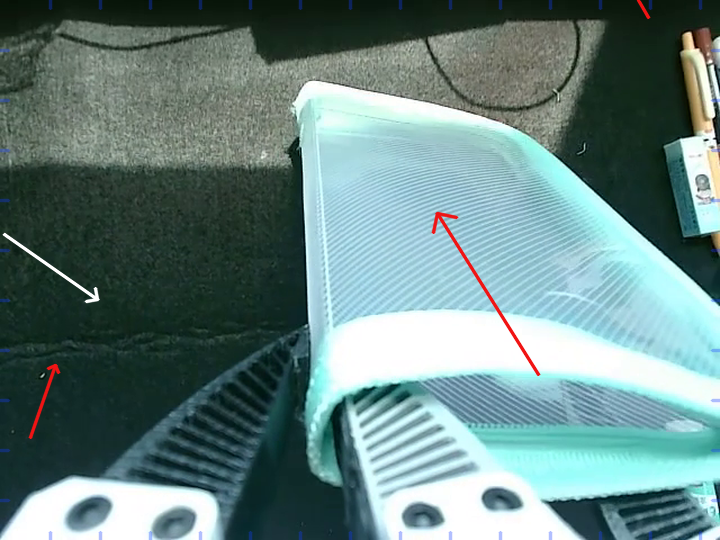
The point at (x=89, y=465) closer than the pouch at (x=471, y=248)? No.
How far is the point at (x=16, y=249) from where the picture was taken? Roughly 0.28 meters.
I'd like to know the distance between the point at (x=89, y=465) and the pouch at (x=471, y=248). ~0.25 meters
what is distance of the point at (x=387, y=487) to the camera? The depth is 0.08 meters.
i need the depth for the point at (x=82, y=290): Estimated at 0.28 meters.
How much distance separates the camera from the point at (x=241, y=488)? 0.08 meters.
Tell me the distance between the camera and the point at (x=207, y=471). Estimated at 0.08 meters.
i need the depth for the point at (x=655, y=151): It's about 0.31 meters away.
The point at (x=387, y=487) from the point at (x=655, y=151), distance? approx 0.31 meters
